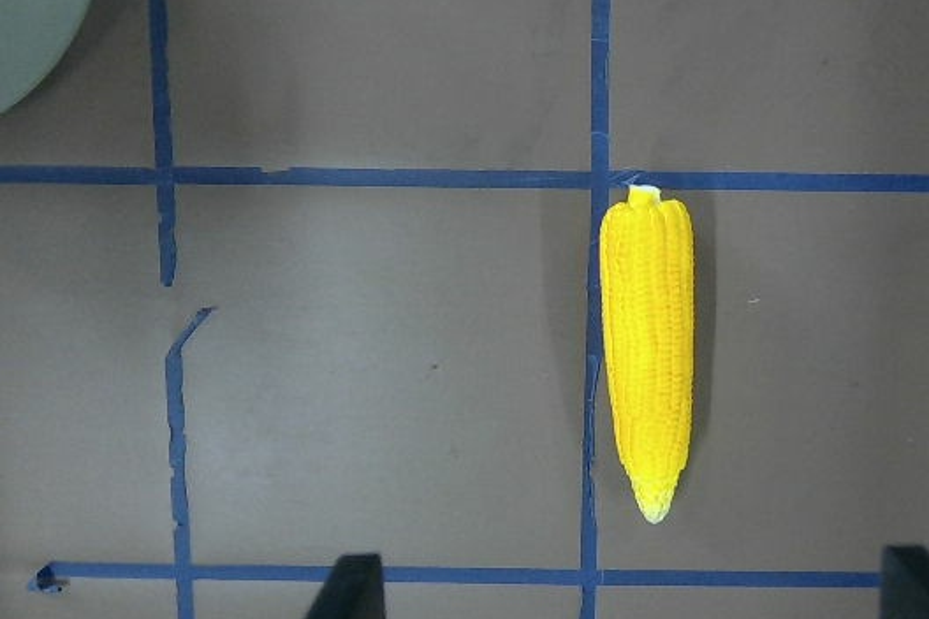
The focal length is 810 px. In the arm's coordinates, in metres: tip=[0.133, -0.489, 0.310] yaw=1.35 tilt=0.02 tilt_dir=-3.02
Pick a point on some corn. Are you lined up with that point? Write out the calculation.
Corn: at (646, 233)
Where the gripper would land: (592, 330)
Offset right in the picture ≈ 0.028 m
Offset up in the picture ≈ 0.059 m
Picture right, in the arm's axes = (cos(yaw), sin(yaw)) = (cos(1.35), sin(1.35)) = (0.219, 0.976)
Picture up, in the arm's axes = (-sin(yaw), cos(yaw)) = (-0.976, 0.219)
Move = offset right * picture right + offset up * picture up = 0.028 * (0.219, 0.976) + 0.059 * (-0.976, 0.219) = (-0.051, 0.040) m
New position = tip + move = (0.133, -0.489) + (-0.051, 0.040) = (0.082, -0.449) m
Distance to move = sqrt((-0.051)^2 + 0.040^2) = 0.065 m
Lined up (within 0.02 m)? 0.065 >= 0.02, so no
